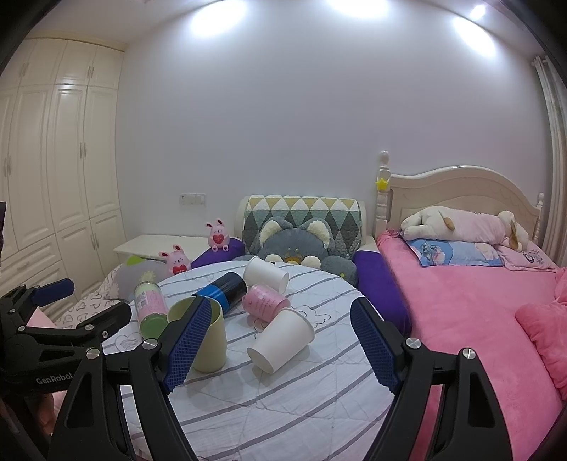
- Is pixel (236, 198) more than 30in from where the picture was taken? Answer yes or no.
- Yes.
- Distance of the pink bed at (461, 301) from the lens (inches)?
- Maybe 22.4in.
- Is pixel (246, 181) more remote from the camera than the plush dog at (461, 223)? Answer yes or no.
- Yes.
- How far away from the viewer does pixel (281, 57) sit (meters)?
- 1.000m, roughly.
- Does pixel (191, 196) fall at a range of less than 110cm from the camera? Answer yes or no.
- No.
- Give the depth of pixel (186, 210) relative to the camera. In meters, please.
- 1.537m, roughly.
